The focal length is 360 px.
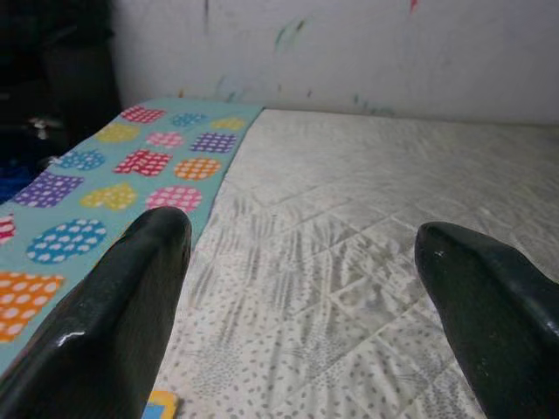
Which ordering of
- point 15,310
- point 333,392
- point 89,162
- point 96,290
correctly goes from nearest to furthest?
1. point 96,290
2. point 333,392
3. point 15,310
4. point 89,162

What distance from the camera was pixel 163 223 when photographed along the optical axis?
88 millimetres

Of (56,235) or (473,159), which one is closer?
(56,235)

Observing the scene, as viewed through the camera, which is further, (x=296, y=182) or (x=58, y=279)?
(x=296, y=182)

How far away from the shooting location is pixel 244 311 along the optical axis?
0.568 meters

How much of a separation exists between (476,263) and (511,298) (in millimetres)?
11

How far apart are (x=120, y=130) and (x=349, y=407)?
104.1 cm

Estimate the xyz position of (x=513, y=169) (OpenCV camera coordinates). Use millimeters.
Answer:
(678, -117, 1052)

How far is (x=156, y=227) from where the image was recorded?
0.279 ft

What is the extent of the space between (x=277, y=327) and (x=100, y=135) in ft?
2.895

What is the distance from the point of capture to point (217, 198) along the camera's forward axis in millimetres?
849

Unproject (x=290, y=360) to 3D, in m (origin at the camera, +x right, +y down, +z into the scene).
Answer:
(0.010, 0.210, 0.497)

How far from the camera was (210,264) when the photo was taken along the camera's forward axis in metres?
0.656

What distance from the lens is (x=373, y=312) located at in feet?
1.882

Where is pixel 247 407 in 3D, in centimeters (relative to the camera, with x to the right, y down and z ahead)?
(-4.4, 24.4, 44.1)

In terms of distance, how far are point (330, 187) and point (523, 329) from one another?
2.816ft

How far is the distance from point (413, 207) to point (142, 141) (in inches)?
31.36

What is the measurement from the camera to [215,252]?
68.5 centimetres

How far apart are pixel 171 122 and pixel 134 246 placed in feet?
4.045

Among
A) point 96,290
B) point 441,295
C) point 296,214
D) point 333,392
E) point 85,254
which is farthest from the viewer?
point 296,214

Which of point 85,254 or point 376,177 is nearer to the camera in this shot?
point 85,254

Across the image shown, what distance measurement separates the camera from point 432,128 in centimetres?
131.7

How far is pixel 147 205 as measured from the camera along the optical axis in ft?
2.662
